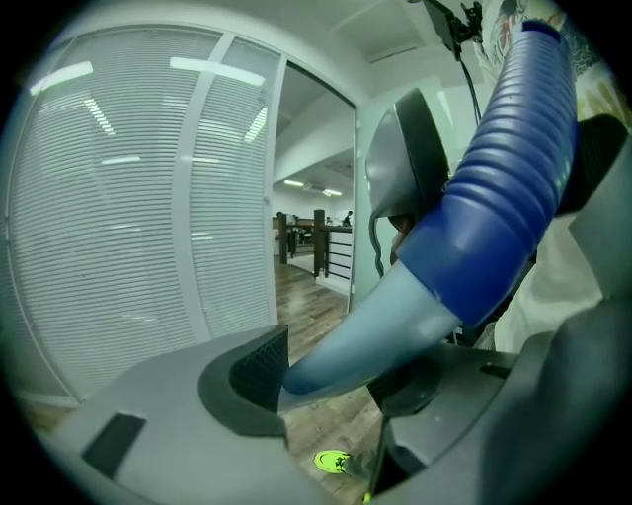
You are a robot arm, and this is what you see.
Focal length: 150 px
The estimated depth of point (x=217, y=195) from the camera is 67.1 cm.
The estimated depth of point (x=235, y=168) from the camera is 70.2 cm.
The estimated depth of point (x=241, y=174) from the camera is 73.0 cm.
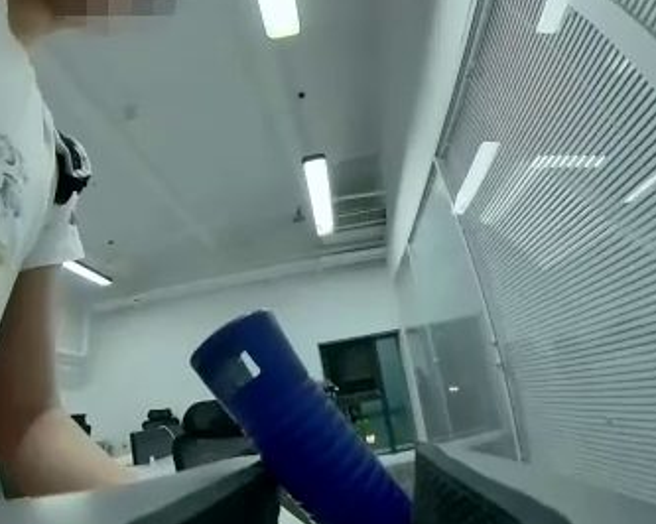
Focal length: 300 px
The estimated depth of point (x=335, y=54) from the camera is 255.4 cm.
The estimated depth of point (x=448, y=434) from the camera is 246.2 cm.
The estimated depth of point (x=532, y=300) from the camera is 108.6 cm.
